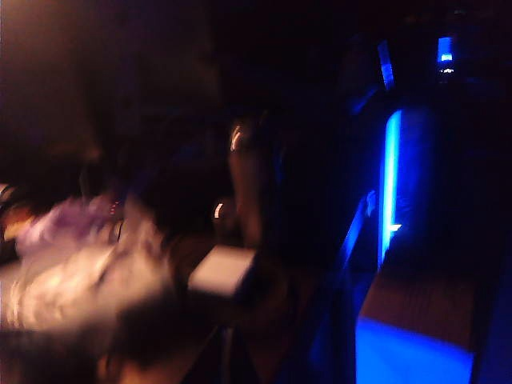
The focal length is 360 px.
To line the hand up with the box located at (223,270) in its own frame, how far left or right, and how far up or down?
Left: 2.0 inches / down: 11.6 inches
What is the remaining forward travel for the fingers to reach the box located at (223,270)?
12.9 inches
